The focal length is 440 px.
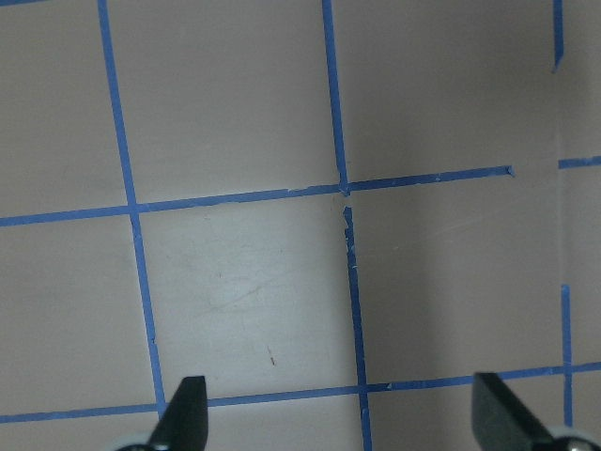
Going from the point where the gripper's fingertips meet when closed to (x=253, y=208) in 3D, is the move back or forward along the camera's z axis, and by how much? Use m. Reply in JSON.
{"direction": "forward", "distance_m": 0.329}

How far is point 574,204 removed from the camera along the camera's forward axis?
48.4 cm

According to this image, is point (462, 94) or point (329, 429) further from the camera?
point (329, 429)

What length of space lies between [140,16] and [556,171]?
0.482m

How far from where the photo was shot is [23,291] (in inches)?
19.88

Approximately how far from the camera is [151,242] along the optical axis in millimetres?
496

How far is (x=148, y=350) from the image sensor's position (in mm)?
513

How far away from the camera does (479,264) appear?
49.5 centimetres

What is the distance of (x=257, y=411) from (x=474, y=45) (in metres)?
0.480

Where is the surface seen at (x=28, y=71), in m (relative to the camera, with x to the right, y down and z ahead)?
(-0.299, -0.170, 0.473)

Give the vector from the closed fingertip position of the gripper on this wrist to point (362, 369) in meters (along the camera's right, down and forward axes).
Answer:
(0.058, 0.110, 0.352)

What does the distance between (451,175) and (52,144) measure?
1.456 feet

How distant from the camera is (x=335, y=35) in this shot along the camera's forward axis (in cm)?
46.5

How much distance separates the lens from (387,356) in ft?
1.674

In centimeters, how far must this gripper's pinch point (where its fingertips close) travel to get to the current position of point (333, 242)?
33.7

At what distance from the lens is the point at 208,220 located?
19.37 inches

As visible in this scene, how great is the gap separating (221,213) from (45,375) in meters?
0.289

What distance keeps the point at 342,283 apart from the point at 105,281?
0.895 ft

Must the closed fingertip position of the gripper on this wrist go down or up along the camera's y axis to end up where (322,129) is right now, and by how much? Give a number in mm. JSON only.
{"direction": "up", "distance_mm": 165}

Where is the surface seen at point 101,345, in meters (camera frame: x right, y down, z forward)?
(-0.237, 0.139, 0.512)

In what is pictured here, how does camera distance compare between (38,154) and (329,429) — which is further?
(329,429)

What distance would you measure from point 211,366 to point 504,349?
1.127 ft

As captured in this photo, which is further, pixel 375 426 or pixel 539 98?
pixel 375 426

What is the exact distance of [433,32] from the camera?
1.519 ft

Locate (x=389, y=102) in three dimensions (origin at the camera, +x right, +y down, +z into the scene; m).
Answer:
(0.094, -0.135, 0.473)
